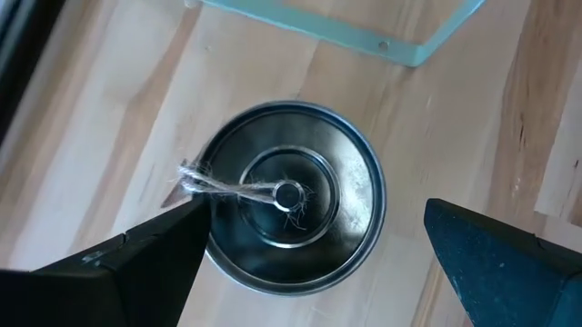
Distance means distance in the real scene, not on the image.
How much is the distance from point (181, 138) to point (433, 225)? Straight line: 6.7 inches.
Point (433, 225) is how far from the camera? 4.0 inches, roughly.
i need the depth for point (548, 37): The camera is 8.3 inches from point (548, 37).
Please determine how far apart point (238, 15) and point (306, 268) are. That's roughly 7.4 inches.
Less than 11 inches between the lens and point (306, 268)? yes
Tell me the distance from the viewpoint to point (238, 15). Roughly 8.5 inches.
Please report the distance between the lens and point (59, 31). 8.5 inches or so.
